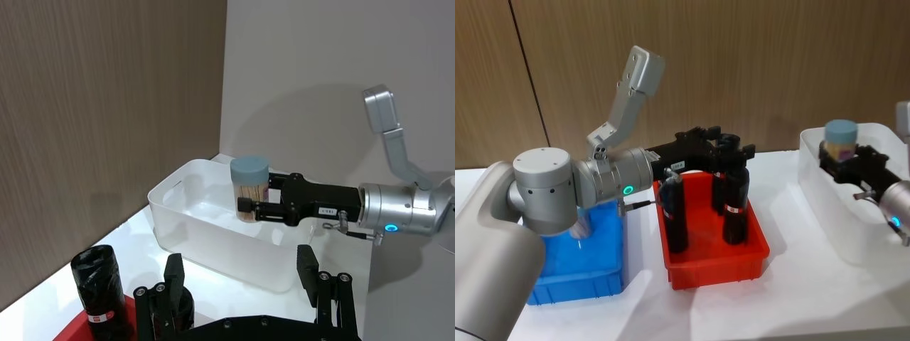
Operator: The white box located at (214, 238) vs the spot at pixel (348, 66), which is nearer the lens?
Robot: The white box located at (214, 238)
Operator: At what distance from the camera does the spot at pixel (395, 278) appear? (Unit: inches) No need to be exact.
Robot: Approx. 32 inches
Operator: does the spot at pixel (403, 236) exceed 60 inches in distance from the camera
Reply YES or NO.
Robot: NO
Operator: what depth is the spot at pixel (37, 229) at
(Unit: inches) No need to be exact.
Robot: Approx. 17 inches
